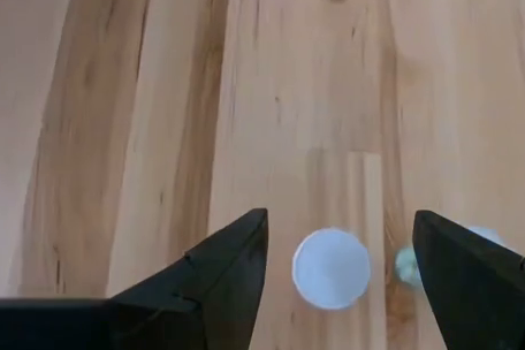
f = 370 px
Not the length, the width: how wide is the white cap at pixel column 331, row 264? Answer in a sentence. The real width of the white cap at pixel column 331, row 264 is roughly 2.6 cm.
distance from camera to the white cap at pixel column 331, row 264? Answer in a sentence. In this image, the depth of the white cap at pixel column 331, row 264 is roughly 12.4 cm.
